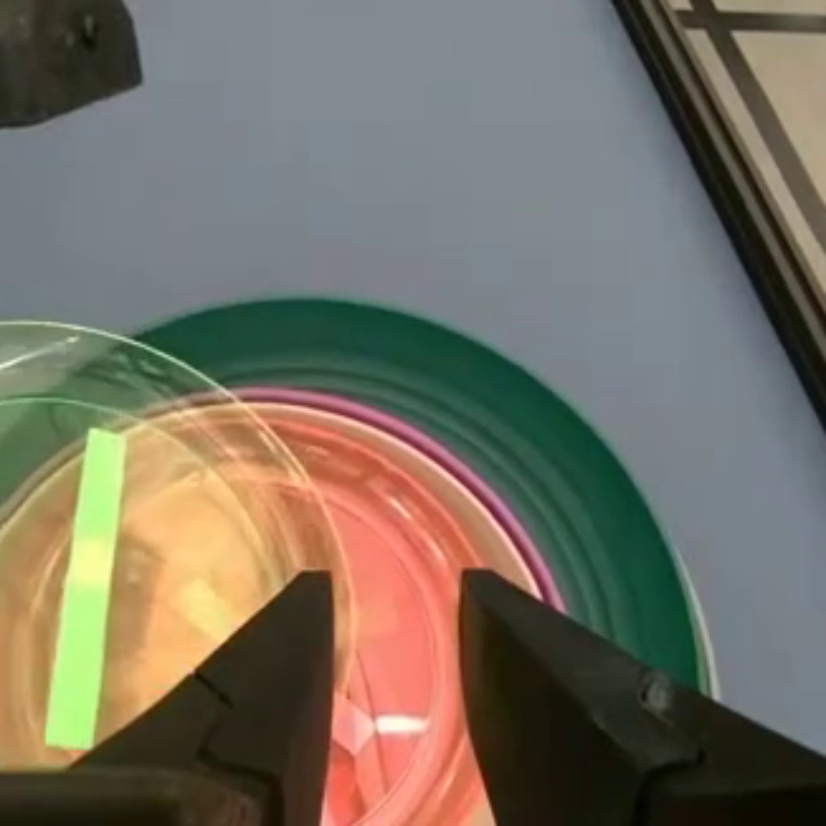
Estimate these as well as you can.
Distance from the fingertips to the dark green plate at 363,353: 22cm.
